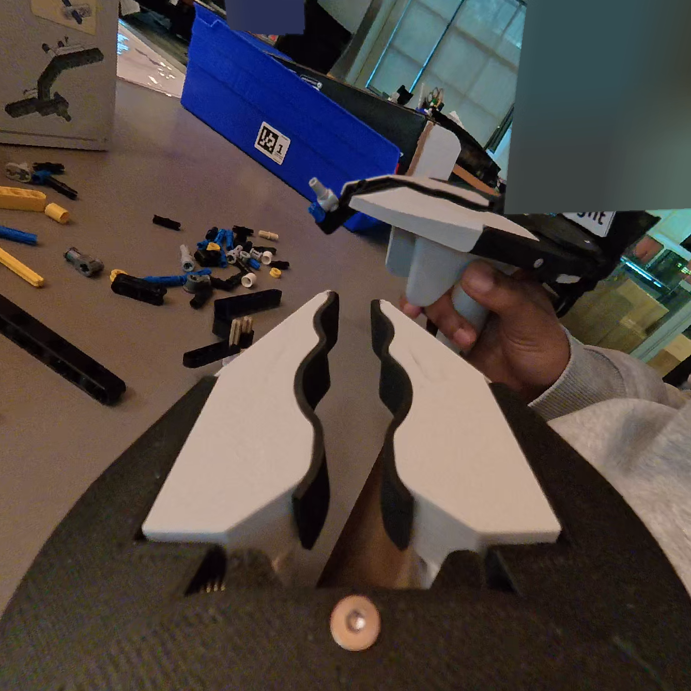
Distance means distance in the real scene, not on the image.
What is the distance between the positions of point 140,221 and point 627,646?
0.954 ft

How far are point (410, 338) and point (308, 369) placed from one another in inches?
1.13

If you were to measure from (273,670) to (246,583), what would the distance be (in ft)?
0.042

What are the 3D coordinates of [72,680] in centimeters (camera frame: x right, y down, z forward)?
(-3.0, 3.6, 4.8)

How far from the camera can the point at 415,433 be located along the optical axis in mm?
81

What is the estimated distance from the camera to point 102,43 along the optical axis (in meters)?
0.274

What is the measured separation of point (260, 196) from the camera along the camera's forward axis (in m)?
0.409

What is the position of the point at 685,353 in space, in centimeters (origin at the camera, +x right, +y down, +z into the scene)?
(309.8, 6.3, 365.2)

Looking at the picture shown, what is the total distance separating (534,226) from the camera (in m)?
0.225

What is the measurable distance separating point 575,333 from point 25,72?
14.946 ft

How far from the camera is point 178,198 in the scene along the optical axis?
1.034 ft

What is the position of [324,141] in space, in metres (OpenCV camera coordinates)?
(-0.021, -0.221, 0.446)

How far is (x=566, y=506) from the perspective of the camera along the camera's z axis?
0.067 metres

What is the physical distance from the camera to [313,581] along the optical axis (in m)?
0.145

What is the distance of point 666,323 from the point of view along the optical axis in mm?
3311

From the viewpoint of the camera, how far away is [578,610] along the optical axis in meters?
0.055
